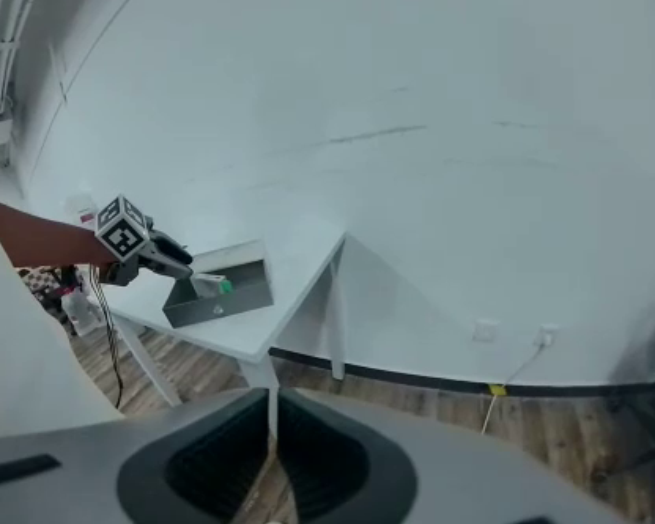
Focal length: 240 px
Depth to point (166, 323), please. Round it. 17 inches
From where this photo was taken, how far away is point (241, 195)? Round it. 34 inches
Find the distance between point (148, 228) and the camera. Round it. 14 inches
Camera distance of the container near (233, 298)? Round it. 17 inches
Quick one: point (295, 302) or point (273, 463), which is farther out from the camera? Point (273, 463)
how far between the container near (233, 298) and point (148, 228)
Round it. 8 inches
